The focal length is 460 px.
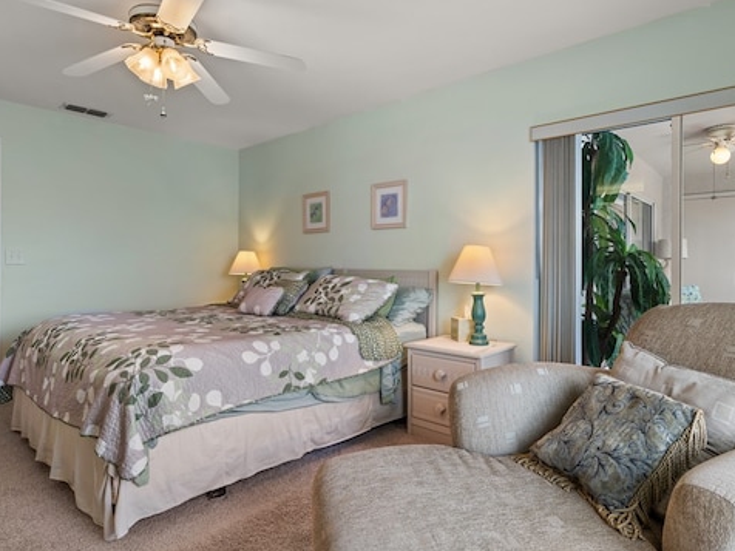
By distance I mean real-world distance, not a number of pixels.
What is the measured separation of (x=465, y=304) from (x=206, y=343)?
1638mm

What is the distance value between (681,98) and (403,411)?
7.96 ft

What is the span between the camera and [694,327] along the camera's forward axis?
147 cm

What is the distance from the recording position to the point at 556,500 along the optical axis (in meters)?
1.20

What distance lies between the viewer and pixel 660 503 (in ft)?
3.68

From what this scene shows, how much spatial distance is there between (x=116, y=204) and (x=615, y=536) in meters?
4.50

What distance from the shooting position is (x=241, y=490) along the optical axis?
231 cm

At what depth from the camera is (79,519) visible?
2.05m

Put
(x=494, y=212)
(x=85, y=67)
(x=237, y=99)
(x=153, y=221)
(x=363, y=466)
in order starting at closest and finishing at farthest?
1. (x=363, y=466)
2. (x=85, y=67)
3. (x=494, y=212)
4. (x=237, y=99)
5. (x=153, y=221)

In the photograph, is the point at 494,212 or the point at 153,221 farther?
the point at 153,221

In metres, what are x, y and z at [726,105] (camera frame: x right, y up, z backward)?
(1.67, 0.79, -1.99)

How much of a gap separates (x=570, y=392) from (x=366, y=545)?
3.05 ft

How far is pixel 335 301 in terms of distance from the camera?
3138mm

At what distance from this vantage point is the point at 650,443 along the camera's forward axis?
1.17 meters

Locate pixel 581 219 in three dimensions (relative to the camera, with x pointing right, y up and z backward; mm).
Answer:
(1247, 324, -2562)

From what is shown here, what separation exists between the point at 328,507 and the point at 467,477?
406 millimetres

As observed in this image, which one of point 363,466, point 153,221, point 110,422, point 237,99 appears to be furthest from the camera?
point 153,221

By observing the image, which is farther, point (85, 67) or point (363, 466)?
point (85, 67)

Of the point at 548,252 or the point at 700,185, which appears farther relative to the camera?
the point at 548,252

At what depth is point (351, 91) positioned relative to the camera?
328cm

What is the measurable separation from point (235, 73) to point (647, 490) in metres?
3.08

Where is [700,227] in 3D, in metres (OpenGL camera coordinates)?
(1.67, 0.24, -2.16)

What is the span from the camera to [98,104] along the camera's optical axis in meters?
3.71
